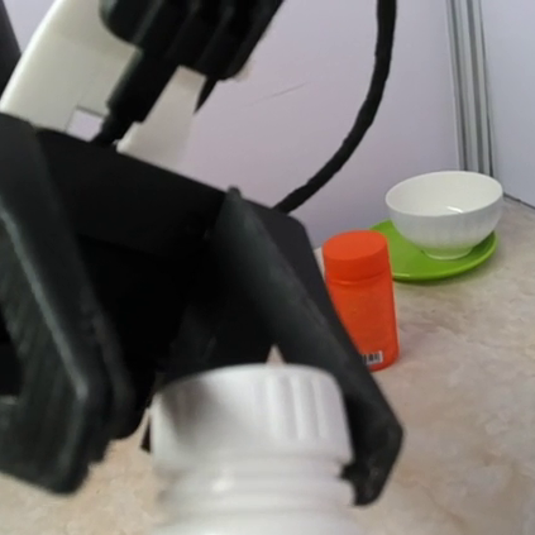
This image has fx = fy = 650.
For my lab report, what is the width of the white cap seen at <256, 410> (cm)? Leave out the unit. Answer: 1.2
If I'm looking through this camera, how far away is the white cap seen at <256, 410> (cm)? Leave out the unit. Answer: 8.5
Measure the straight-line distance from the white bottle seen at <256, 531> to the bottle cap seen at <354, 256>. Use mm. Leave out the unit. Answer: 415
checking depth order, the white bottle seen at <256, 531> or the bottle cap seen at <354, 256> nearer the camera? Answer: white bottle
